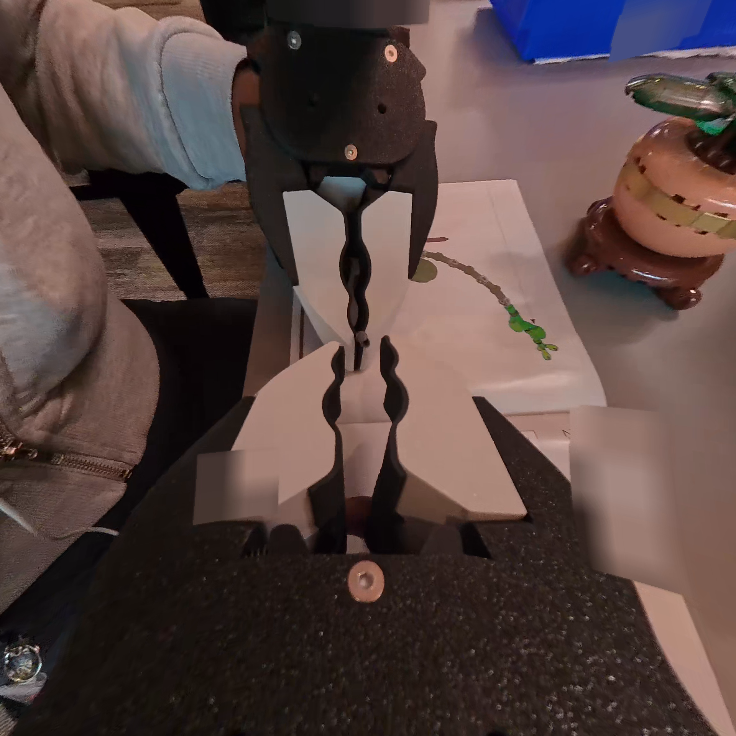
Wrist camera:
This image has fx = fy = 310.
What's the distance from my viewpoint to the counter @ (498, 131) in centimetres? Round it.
29
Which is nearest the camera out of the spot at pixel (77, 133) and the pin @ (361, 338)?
pin @ (361, 338)
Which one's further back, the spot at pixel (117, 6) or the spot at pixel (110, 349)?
spot at pixel (117, 6)
